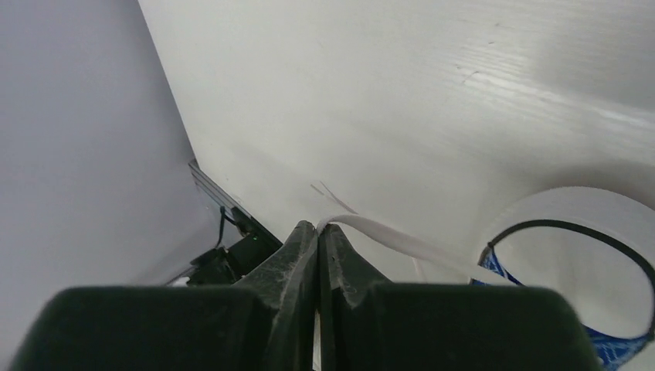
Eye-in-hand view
Please report the distance between the lens and the point at [33, 254]. Tell me briefly.
Depth: 63 centimeters.

Please report the distance between the lens and the white toe cap at [571, 255]. Tell me briefly.
Depth: 15 centimeters.

Please report the distance between the lens and the point at [370, 103]. Tell me briefly.
Depth: 25 centimeters.

Please report the distance between the lens and the point at [98, 158]. Tell me briefly.
Depth: 63 centimeters.

Please report the distance between the lens and the point at [557, 138]. Tell me briefly.
Depth: 17 centimeters.

Please report the distance between the lens and the point at [558, 243]. Tell me briefly.
Depth: 15 centimeters.

